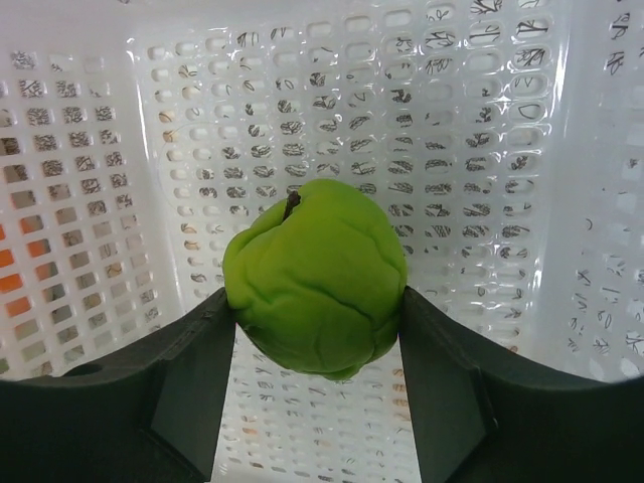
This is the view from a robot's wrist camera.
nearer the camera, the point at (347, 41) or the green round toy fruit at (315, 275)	the green round toy fruit at (315, 275)
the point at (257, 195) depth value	19.3 centimeters
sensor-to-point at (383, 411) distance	21.7 centimeters
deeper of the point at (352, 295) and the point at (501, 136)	the point at (501, 136)
